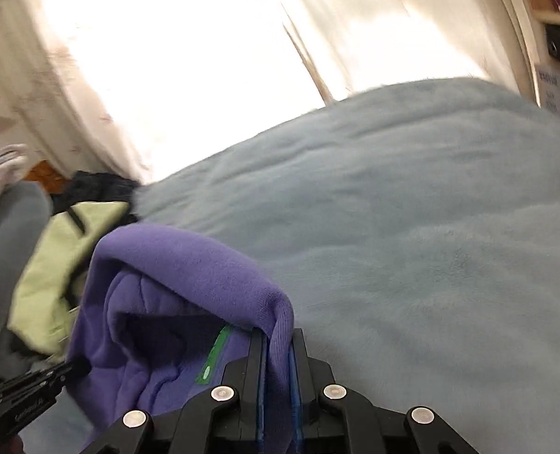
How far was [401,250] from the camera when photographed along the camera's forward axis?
373mm

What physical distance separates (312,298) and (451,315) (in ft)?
0.626

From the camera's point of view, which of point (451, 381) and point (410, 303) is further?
point (410, 303)

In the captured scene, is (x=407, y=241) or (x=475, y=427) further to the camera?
(x=407, y=241)

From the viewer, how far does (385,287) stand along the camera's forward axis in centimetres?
34.3

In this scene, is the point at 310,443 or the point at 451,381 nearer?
the point at 310,443

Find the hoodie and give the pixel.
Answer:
(179, 275)

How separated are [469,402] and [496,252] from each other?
7.73 inches

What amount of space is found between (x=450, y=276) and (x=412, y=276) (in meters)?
0.051

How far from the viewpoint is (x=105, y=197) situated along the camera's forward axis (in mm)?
1374

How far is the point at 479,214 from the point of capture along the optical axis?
345mm

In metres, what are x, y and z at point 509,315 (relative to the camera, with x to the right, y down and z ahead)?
(0.261, 0.088, 0.232)

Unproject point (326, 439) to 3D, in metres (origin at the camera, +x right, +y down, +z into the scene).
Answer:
(0.013, 0.053, 0.056)

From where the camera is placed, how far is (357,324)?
324mm

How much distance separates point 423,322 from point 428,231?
144 millimetres

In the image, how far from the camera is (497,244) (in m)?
0.299

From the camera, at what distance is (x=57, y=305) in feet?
1.450

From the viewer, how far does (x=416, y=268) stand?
34.0cm
